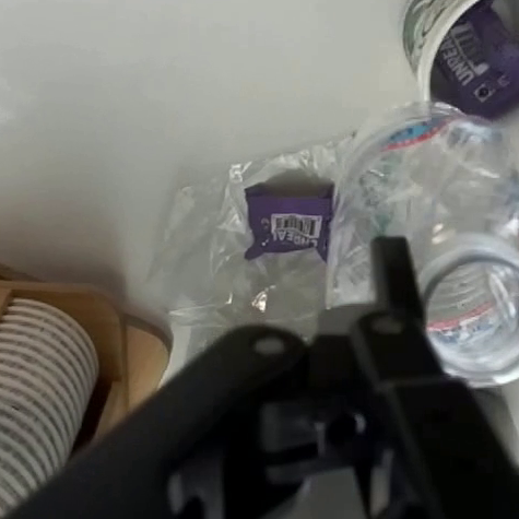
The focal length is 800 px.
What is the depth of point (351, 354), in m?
0.127
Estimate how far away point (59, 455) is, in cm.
42.1
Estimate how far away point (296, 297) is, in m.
0.519
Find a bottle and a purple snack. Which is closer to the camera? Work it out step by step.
Bottle: pixel (456, 180), depth ≈ 19.2 cm
Purple snack: pixel (291, 216), depth ≈ 47.6 cm
Comparison: 19.2 < 47.6
Closer: bottle
